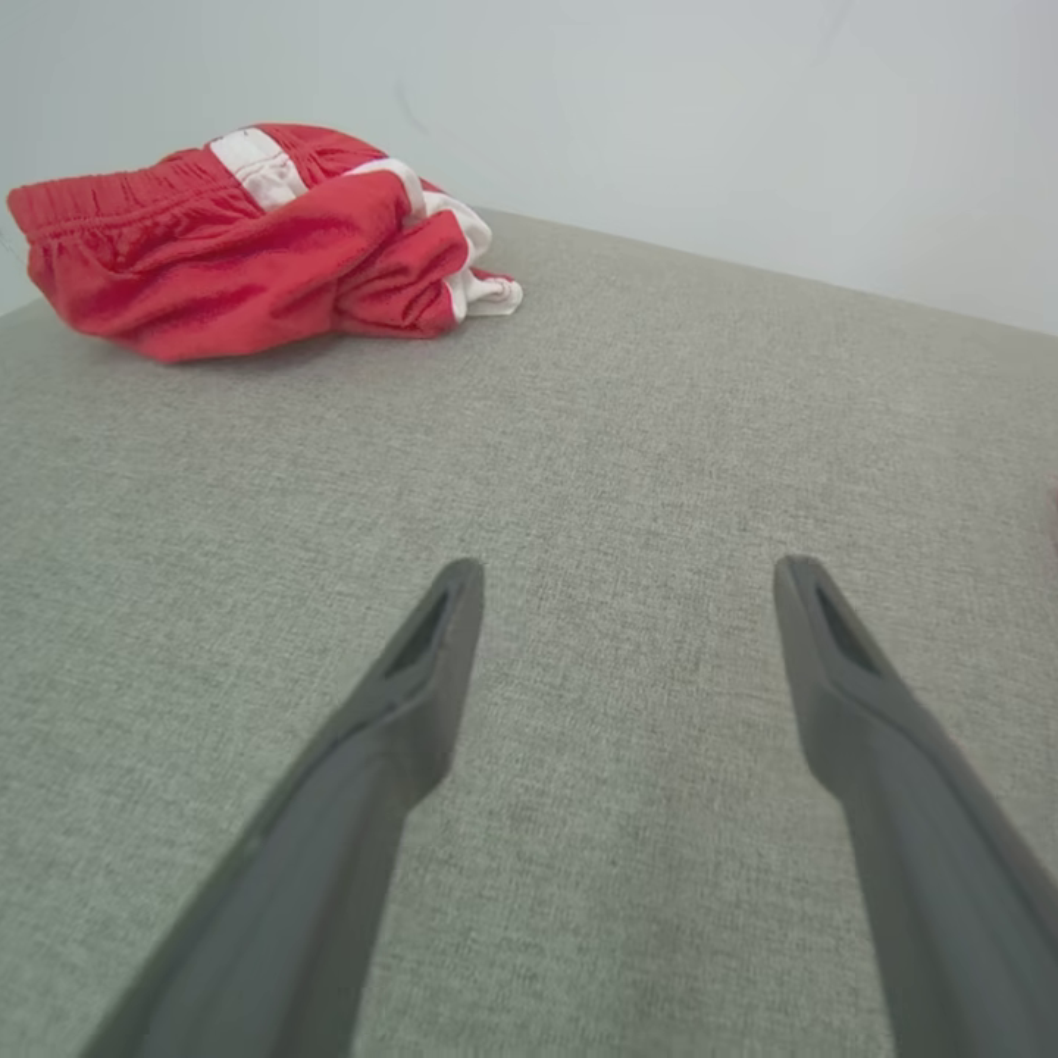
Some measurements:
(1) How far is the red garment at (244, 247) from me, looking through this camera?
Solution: 9.6 inches
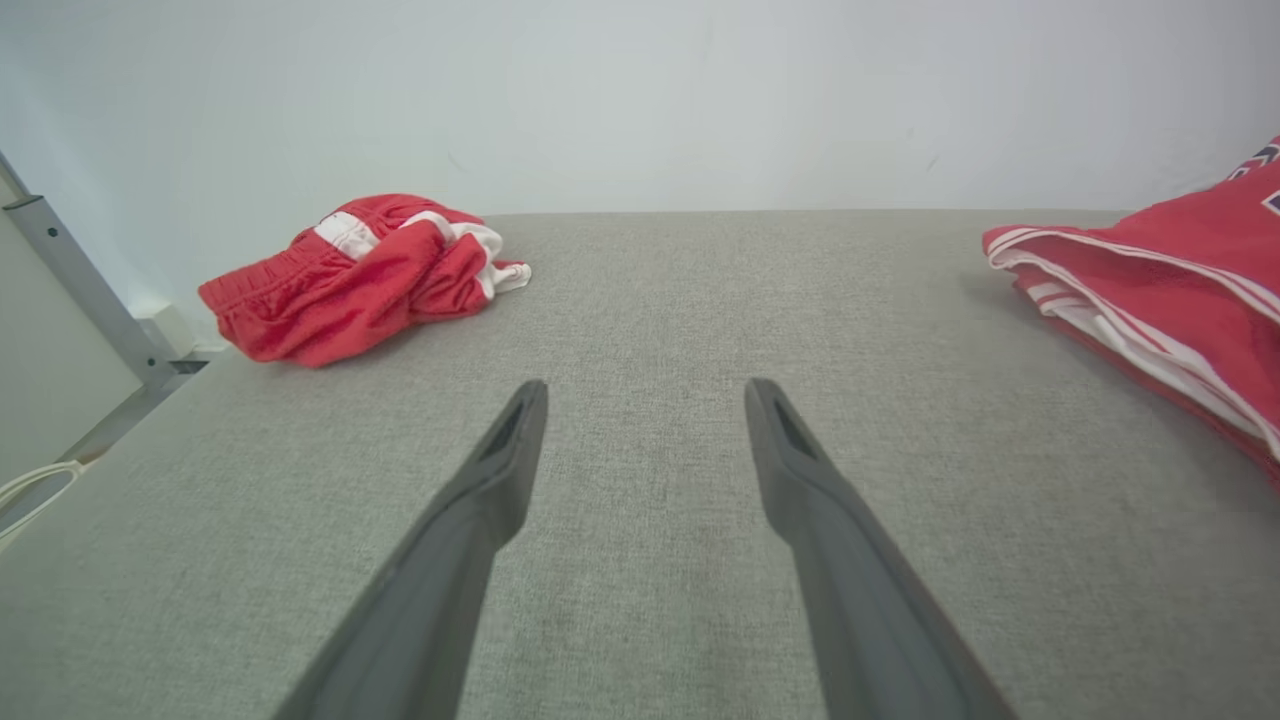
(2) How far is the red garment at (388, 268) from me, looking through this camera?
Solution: 10.4 inches
